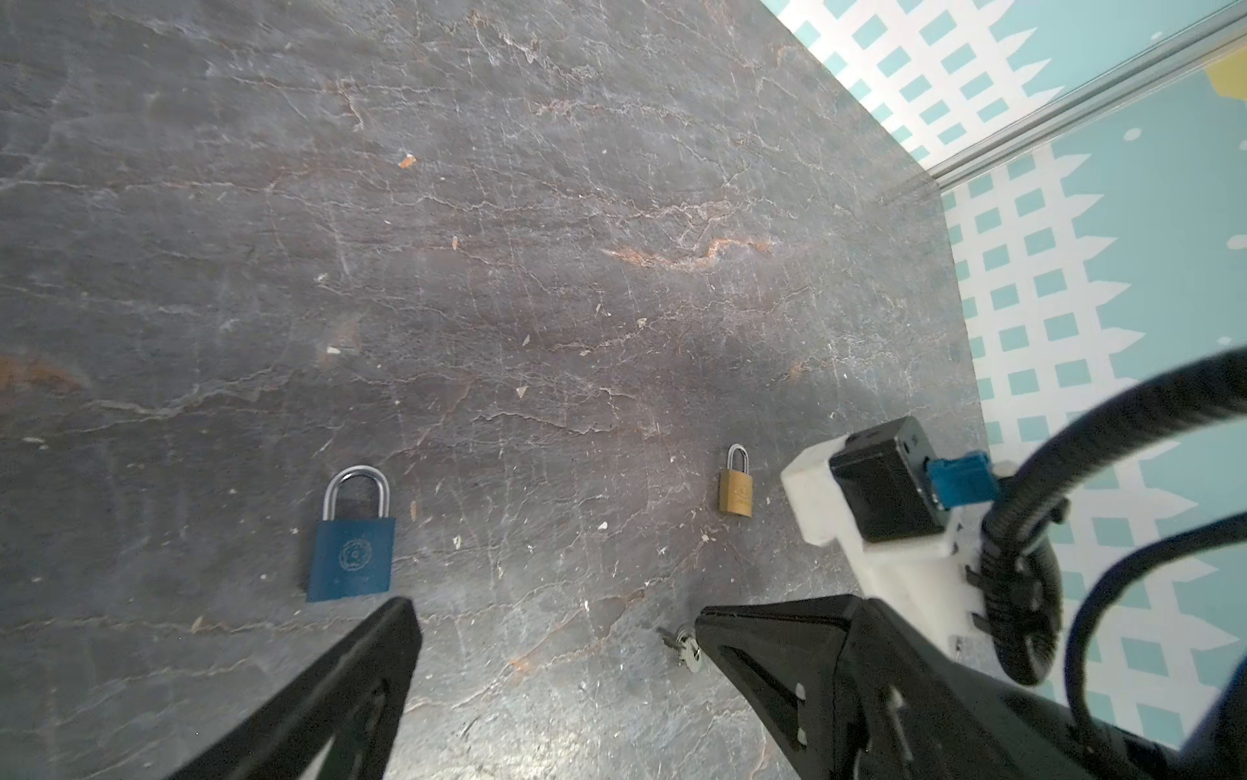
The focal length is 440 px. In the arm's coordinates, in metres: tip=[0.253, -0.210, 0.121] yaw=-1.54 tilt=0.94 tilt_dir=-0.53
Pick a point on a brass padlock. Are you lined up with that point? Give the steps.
Brass padlock: at (734, 480)
Where the gripper would land if lowered vertically: (466, 574)
Error right in the picture ≈ 0.154 m
Error up in the picture ≈ 0.040 m
Picture right, in the arm's axes = (cos(yaw), sin(yaw)) = (cos(-1.54), sin(-1.54)) = (0.031, -1.000)
Picture up, in the arm's axes = (-sin(yaw), cos(yaw)) = (1.000, 0.031)
Move = error right · picture right + error up · picture up = 0.154 · (0.031, -1.000) + 0.040 · (1.000, 0.031) = (0.045, -0.153) m
New position = tip + move = (0.253, -0.210) + (0.045, -0.153) = (0.298, -0.363) m
Length of the move = √(0.045² + (-0.153)²) = 0.159 m
Lined up (within 0.02 m)? 0.159 ≥ 0.02, so no
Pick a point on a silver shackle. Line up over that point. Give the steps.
Silver shackle: at (370, 472)
Where the gripper would land if lowered vertically: (466, 574)
Error right in the picture ≈ -0.041 m
Error up in the picture ≈ 0.036 m
Picture right, in the arm's axes = (cos(yaw), sin(yaw)) = (cos(-1.54), sin(-1.54)) = (0.031, -1.000)
Picture up, in the arm's axes = (-sin(yaw), cos(yaw)) = (1.000, 0.031)
Move = error right · picture right + error up · picture up = -0.041 · (0.031, -1.000) + 0.036 · (1.000, 0.031) = (0.035, 0.042) m
New position = tip + move = (0.253, -0.210) + (0.035, 0.042) = (0.288, -0.168) m
Length of the move = √(0.035² + 0.042²) = 0.055 m
Lined up before the move (within 0.02 m)? 0.055 ≥ 0.02, so no
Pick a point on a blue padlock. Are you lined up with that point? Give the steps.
Blue padlock: at (352, 556)
Where the gripper would land if lowered vertically: (466, 574)
Error right in the picture ≈ -0.043 m
Error up in the picture ≈ 0.008 m
Picture right, in the arm's axes = (cos(yaw), sin(yaw)) = (cos(-1.54), sin(-1.54)) = (0.031, -1.000)
Picture up, in the arm's axes = (-sin(yaw), cos(yaw)) = (1.000, 0.031)
Move = error right · picture right + error up · picture up = -0.043 · (0.031, -1.000) + 0.008 · (1.000, 0.031) = (0.007, 0.043) m
New position = tip + move = (0.253, -0.210) + (0.007, 0.043) = (0.260, -0.167) m
Length of the move = √(0.007² + 0.043²) = 0.044 m
Lined up (within 0.02 m)? 0.044 ≥ 0.02, so no
